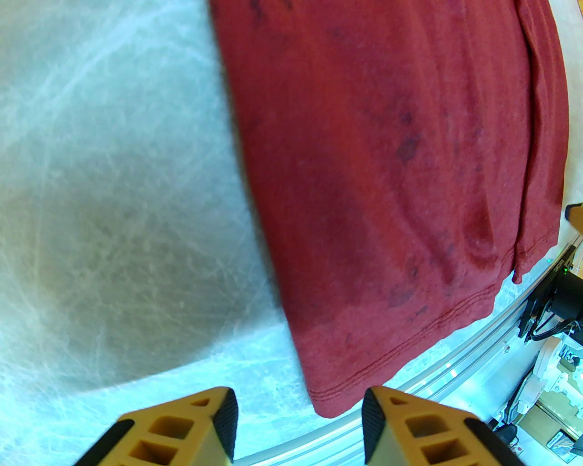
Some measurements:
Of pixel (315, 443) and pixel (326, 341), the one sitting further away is pixel (315, 443).
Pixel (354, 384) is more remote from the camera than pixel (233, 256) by 4.5 centimetres.
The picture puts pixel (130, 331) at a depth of 8.8 centimetres.
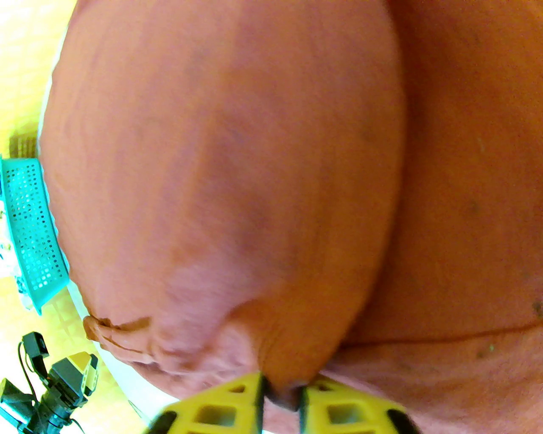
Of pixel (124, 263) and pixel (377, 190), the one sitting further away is pixel (124, 263).
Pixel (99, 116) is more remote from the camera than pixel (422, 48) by 10.6 centimetres.
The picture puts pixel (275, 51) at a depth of 7.3 centimetres.
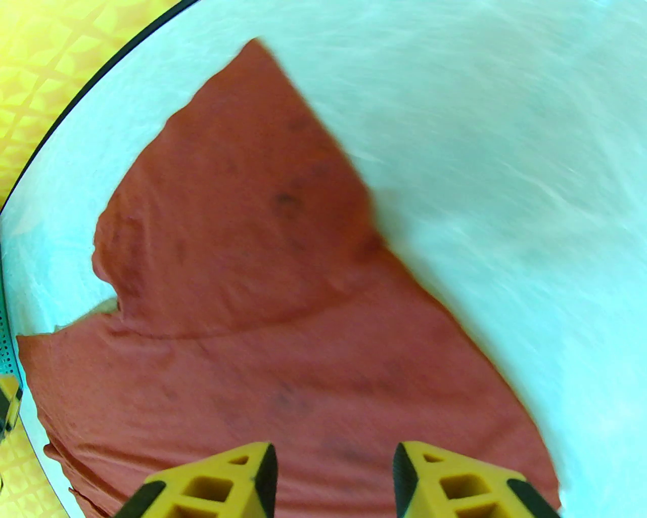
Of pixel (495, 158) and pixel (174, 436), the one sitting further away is pixel (174, 436).
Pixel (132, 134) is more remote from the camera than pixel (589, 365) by 8.6 centimetres.
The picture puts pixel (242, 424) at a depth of 19.4 centimetres.
